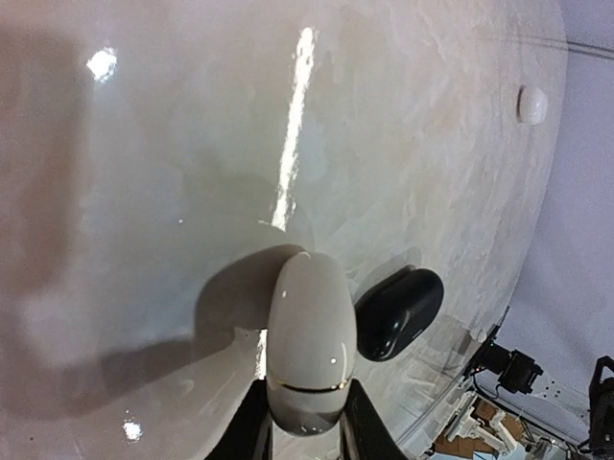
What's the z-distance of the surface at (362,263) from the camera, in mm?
Approximately 144 millimetres.
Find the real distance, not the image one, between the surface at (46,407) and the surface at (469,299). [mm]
Approximately 377 millimetres.
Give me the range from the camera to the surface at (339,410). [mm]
Approximately 75 millimetres.
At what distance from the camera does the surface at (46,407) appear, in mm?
Approximately 64 millimetres.
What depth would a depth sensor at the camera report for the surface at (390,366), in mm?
Approximately 225 millimetres.
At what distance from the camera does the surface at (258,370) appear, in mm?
Approximately 120 millimetres.
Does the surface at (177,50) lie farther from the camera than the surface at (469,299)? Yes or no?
No.
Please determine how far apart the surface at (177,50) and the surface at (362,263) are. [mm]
Approximately 113 millimetres.
